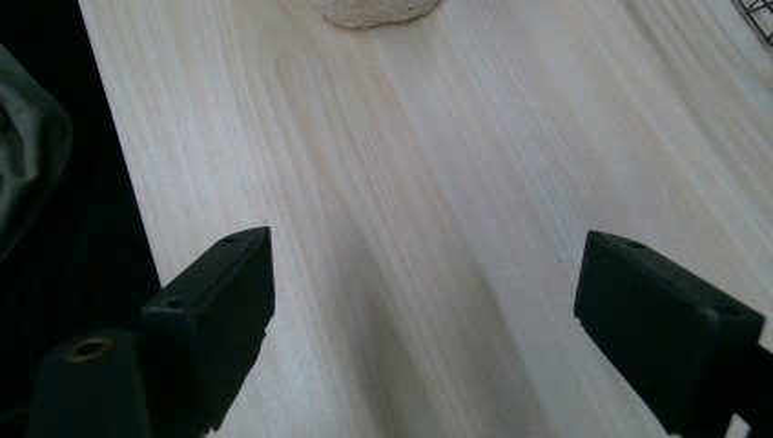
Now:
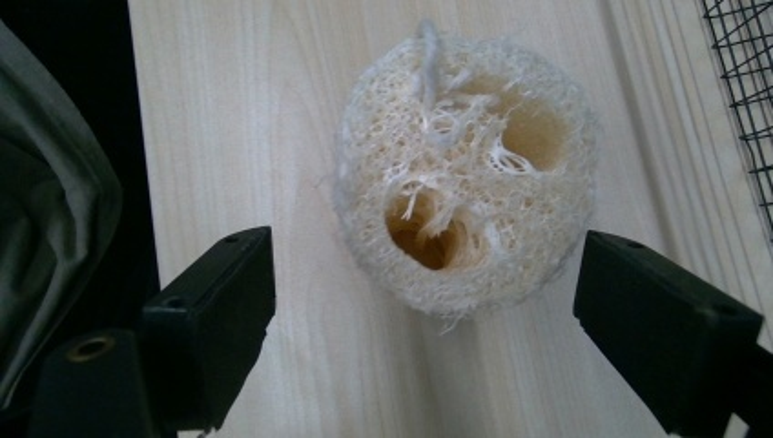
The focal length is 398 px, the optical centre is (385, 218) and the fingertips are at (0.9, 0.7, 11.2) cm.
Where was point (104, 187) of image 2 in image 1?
[52, 112]
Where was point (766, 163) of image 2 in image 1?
out of view
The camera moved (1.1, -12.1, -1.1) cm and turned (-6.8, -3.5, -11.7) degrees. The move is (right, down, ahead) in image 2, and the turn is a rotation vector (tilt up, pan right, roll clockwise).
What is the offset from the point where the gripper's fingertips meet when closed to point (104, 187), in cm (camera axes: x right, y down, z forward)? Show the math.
Match in image 1: (52, 112)
Lens distortion: small
Corrected for the turn = (52, 112) rotated by (6.8, 3.5, 11.7) degrees = (109, 2)
Parallax in y = 2 - 187 = -185 px
Pixels from centre = 2 - 218 = -216 px
Depth = (focal length * move down - pixels from centre * move ahead) / parallax = (398 * (-12.1) - (-216) * (-1.1)) / (-185) = (-4815.8 - 237.6) / (-185) = -5053.4 / (-185) = 27.3 cm
Right of the camera ~ -19.5 cm
Down from the camera ~ -2.2 cm
Offset = (right, down, depth) - fingertips = (-19.5, -2.2, 27.3) - (0.9, 0.7, 11.2) = (-20.4, -2.9, 16.1) cm
Would closing now pinch that exact spot? no
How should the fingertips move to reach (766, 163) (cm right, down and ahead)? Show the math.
Match in image 1: out of view, so can't triangulate
Depth ~ 15.6 cm
Right of the camera ~ 15.1 cm
Down from the camera ~ -2.2 cm
Offset = (right, down, depth) - fingertips = (15.1, -2.2, 15.6) - (0.9, 0.7, 11.2) = (14.2, -2.9, 4.4) cm
Would closing now pinch that exact spot? no
